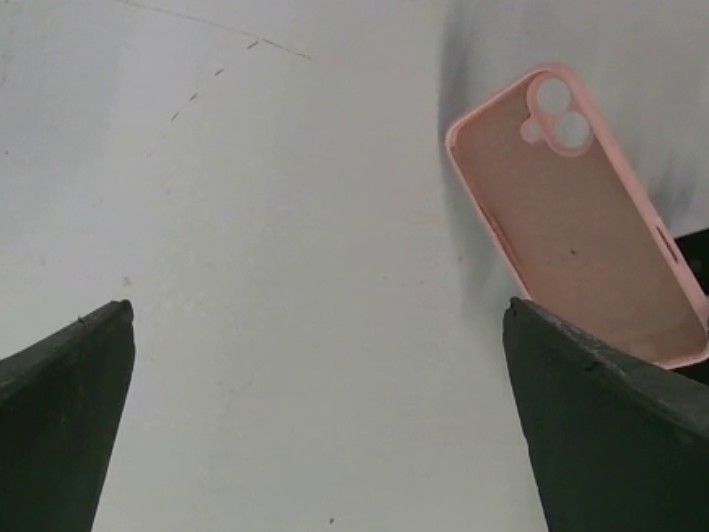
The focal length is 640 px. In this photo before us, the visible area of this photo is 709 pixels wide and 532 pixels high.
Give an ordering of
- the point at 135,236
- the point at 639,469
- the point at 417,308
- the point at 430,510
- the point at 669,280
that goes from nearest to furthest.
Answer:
1. the point at 639,469
2. the point at 135,236
3. the point at 669,280
4. the point at 417,308
5. the point at 430,510

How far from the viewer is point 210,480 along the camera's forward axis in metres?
0.300

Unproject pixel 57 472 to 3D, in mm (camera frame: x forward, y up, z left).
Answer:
(106, -35, 51)

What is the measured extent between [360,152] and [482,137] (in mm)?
69

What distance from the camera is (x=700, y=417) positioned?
0.083 meters

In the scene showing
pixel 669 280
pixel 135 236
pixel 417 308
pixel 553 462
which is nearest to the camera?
pixel 553 462

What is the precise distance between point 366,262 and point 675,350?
15.0 cm

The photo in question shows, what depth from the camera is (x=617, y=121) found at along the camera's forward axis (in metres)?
0.396

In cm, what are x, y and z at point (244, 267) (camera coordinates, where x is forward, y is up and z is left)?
(28.7, 0.0, 5.1)

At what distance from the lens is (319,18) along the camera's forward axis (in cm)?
28.1

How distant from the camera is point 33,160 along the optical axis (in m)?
0.233

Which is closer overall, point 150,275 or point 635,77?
point 150,275

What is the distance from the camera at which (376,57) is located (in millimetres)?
300

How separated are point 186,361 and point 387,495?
148 mm

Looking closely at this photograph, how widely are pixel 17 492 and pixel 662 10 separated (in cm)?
43.5

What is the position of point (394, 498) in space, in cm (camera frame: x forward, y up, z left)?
(36.3, -13.0, -2.1)

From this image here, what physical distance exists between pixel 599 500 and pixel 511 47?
0.945 ft

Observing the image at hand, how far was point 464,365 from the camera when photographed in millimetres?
370

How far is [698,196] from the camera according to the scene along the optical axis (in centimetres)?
45.7

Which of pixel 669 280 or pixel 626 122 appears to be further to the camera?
pixel 626 122

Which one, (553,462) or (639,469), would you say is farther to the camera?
(553,462)

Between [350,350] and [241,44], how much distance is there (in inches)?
6.18

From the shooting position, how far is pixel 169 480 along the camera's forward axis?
0.949ft
